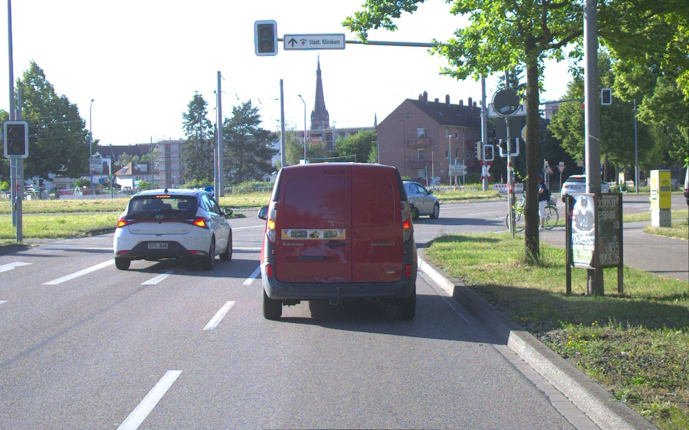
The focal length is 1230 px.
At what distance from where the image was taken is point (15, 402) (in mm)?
8597

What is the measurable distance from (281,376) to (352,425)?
2.05 meters

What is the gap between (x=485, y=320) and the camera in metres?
14.0

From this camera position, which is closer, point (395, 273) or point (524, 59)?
point (395, 273)

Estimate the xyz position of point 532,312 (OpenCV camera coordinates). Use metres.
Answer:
(2.01, 1.07, 12.97)

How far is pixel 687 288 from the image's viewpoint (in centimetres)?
1509

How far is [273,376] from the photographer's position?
9.88 metres

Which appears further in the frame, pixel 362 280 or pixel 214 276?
pixel 214 276

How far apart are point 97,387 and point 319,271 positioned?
4.26 m

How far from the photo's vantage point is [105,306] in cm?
1538

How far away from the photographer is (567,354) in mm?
10258

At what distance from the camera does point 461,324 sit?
13.7 metres

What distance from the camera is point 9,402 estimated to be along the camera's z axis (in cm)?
857

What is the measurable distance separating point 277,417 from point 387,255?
5.13 metres

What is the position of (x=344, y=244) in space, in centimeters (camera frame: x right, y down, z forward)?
(2, 35, 1305)

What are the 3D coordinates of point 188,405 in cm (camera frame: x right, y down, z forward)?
(-108, 135, 860)

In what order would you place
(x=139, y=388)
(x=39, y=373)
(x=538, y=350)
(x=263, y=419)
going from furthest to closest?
(x=538, y=350)
(x=39, y=373)
(x=139, y=388)
(x=263, y=419)

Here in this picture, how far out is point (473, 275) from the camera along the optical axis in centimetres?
1828

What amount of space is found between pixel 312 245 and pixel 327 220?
0.31 meters

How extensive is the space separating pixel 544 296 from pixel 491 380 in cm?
531

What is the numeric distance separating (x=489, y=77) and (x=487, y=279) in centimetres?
533

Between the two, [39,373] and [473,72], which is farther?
[473,72]

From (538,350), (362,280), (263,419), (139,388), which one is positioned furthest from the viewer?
(362,280)
